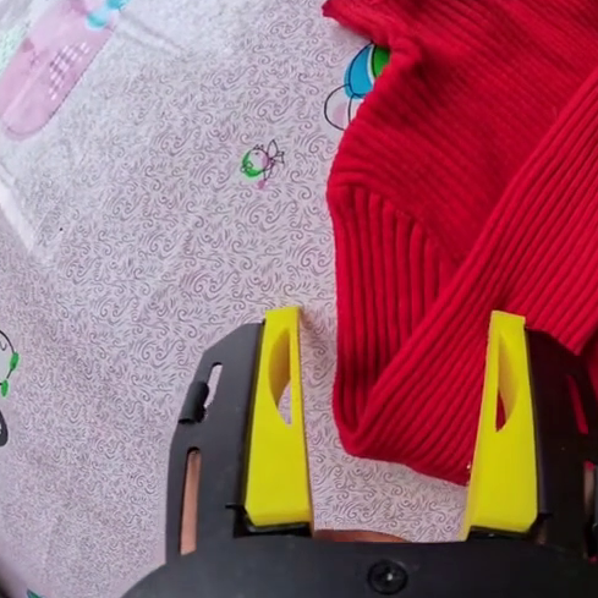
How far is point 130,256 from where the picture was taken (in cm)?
16.3

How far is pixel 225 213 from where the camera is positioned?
5.94 inches

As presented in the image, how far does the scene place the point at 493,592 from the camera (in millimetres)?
36

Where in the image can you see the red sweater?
[569, 209]

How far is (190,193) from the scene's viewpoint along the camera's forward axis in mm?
155

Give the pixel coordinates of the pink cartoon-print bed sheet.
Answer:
(93, 125)

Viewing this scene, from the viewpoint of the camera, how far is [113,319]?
168 millimetres

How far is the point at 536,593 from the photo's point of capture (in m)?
0.033

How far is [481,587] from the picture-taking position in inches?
1.47

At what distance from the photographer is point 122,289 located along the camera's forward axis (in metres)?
0.165
